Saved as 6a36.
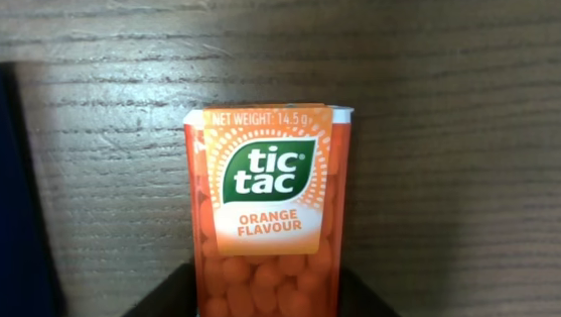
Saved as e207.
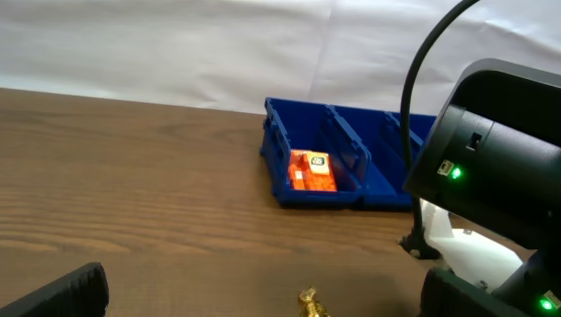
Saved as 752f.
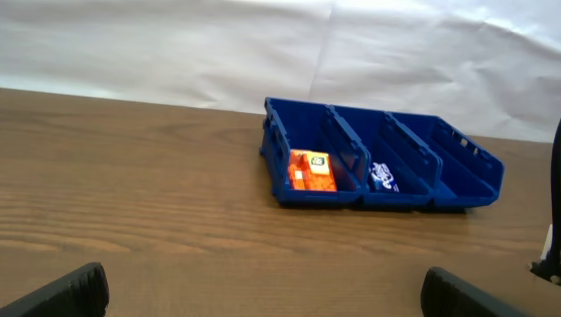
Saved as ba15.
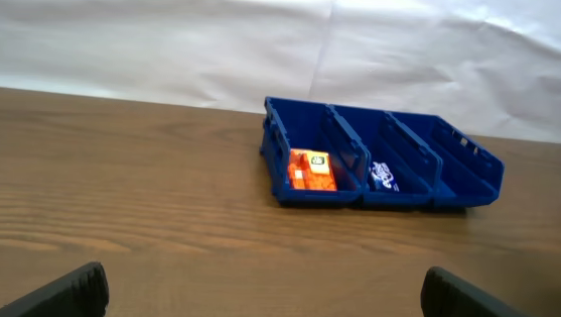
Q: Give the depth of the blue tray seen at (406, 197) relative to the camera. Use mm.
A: 413 millimetres
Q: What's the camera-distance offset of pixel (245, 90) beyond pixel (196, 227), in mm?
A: 252 millimetres
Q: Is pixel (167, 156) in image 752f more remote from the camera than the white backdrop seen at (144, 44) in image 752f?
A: no
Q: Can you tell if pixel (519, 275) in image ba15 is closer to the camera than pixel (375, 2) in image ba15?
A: yes
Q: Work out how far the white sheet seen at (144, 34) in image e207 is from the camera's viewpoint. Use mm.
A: 508 millimetres
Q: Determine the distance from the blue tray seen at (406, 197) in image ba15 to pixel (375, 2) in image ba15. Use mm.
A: 338 millimetres
